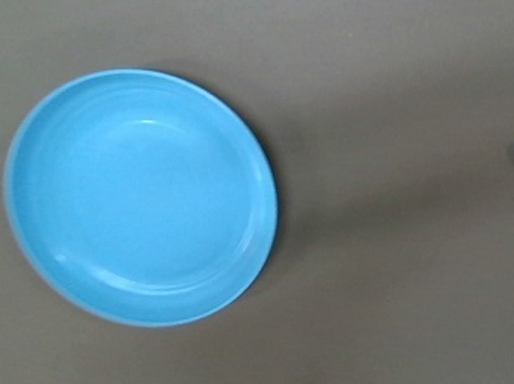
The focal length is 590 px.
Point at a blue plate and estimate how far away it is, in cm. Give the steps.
Position in the image: (142, 196)
Edge pixels: (5, 198), (276, 198)
Span in pixels = 276 - 5 = 271 px
Actual span: about 19.8 cm
Distance = focal length * actual span / span in pixels = 590 * 19.8 / 271 = 43.1 cm
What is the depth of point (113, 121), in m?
0.43
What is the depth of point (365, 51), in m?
0.41
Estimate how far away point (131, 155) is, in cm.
43.4
